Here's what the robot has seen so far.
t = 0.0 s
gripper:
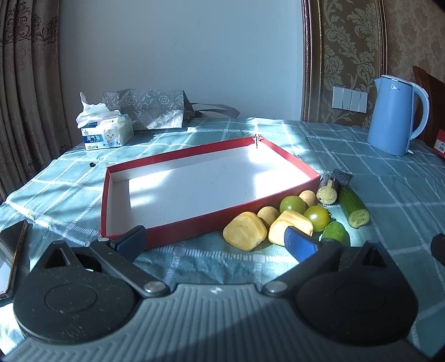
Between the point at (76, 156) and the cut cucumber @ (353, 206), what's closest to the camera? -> cut cucumber @ (353, 206)
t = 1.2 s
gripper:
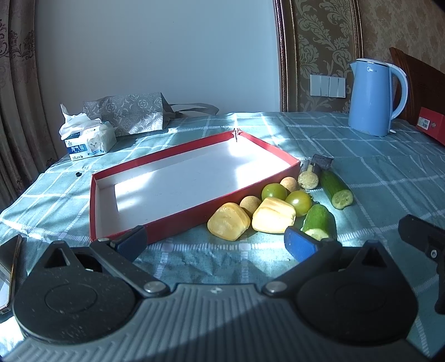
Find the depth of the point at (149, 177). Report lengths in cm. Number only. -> 36.6
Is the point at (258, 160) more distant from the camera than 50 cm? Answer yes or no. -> no
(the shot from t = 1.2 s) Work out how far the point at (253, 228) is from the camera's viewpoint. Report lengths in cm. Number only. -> 23.3
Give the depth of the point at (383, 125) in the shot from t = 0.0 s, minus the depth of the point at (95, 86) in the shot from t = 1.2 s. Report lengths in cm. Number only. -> -36.9
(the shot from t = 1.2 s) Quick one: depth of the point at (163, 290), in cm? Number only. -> 5.9
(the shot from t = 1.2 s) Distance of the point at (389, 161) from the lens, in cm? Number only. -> 34.6
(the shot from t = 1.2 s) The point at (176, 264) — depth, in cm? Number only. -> 20.7
